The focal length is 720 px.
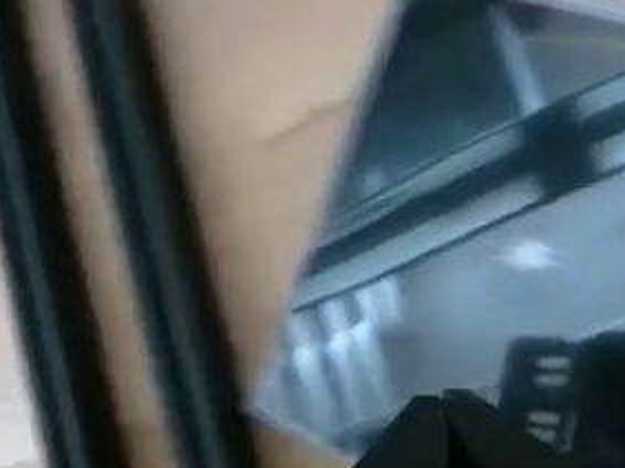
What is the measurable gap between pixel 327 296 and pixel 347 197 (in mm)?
31

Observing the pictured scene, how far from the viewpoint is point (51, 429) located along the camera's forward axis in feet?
0.795

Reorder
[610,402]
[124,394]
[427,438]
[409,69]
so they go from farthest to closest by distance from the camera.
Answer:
[124,394] > [409,69] > [610,402] > [427,438]

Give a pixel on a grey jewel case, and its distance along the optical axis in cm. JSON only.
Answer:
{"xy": [566, 226], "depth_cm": 19.0}

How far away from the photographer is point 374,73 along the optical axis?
0.220 m

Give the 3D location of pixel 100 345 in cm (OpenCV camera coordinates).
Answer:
(-7.4, 3.9, 25.2)

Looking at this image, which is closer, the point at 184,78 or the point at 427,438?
the point at 427,438

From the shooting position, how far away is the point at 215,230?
240mm

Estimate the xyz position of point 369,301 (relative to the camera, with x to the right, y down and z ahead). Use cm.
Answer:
(1.7, 2.0, 21.4)

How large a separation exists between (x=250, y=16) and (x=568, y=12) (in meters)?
0.101

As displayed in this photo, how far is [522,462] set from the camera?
7.6 centimetres

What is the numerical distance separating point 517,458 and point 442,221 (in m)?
0.133

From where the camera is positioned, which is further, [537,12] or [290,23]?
[290,23]

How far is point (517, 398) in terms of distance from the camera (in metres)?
0.192

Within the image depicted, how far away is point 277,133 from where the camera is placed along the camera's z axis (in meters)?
0.233

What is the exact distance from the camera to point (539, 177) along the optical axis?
195 mm

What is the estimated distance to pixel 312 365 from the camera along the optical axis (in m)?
0.220

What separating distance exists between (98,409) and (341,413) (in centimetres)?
8.6
